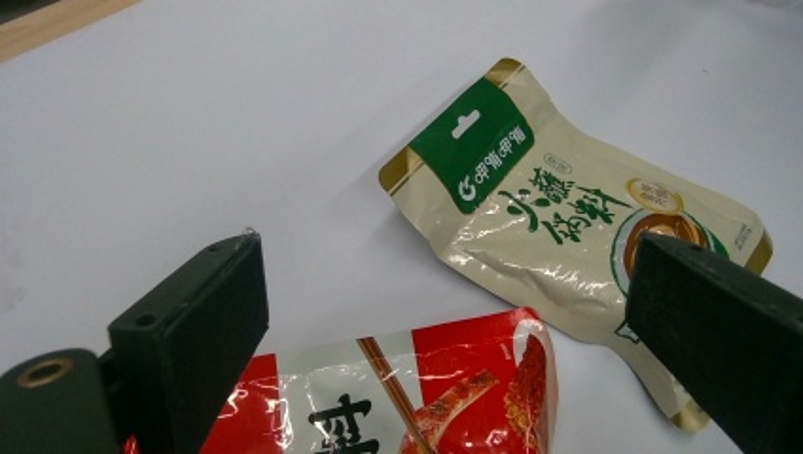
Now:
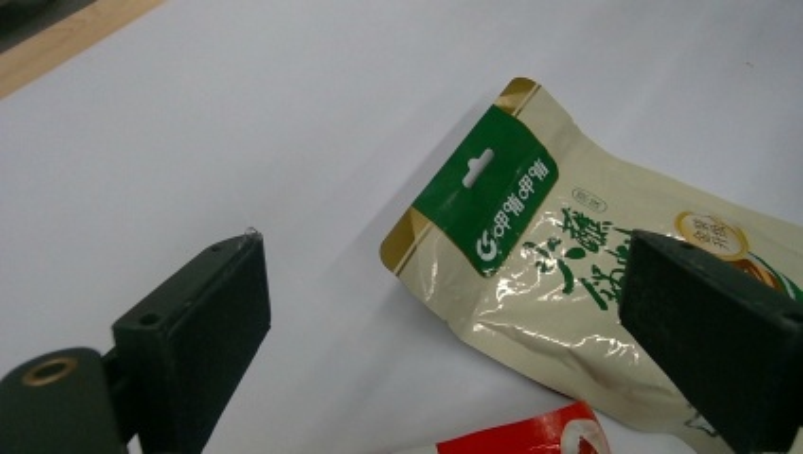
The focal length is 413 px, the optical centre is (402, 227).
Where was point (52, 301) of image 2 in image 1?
[89, 209]
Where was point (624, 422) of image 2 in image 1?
[568, 334]
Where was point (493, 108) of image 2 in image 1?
[483, 79]
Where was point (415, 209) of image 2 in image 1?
[410, 148]
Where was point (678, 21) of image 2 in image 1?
[650, 31]
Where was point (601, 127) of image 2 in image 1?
[574, 109]
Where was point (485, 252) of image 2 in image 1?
[466, 193]
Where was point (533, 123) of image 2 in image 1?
[516, 96]
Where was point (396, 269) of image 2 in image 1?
[391, 190]
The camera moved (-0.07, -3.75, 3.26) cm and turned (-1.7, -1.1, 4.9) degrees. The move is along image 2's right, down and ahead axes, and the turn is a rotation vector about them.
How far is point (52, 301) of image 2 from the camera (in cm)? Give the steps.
In image 1: (89, 209)
Lens distortion: small
Without the rotation = (89, 209) rotated by (1.7, 1.1, -4.9) degrees = (100, 223)
Parallax in y = 223 − 301 = -78 px
Pixels from centre = 223 − 227 = -4 px
Depth = (focal length × move down − pixels from centre × move ahead) ÷ parallax = (413 × (-3.75) − (-4) × 3.26) ÷ (-78) = (-1548.75 − (-13.04)) ÷ (-78) = -1535.71 ÷ (-78) = 19.7 cm
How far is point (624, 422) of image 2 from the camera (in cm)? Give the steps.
In image 1: (568, 334)
Lens distortion: small
Without the rotation = (568, 334) rotated by (1.7, 1.1, -4.9) degrees = (584, 307)
Parallax in y = 307 − 422 = -115 px
Pixels from centre = 307 − 227 = 80 px
Depth = (focal length × move down − pixels from centre × move ahead) ÷ parallax = (413 × (-3.75) − 80 × 3.26) ÷ (-115) = (-1548.75 − 260.8) ÷ (-115) = -1809.55 ÷ (-115) = 15.7 cm
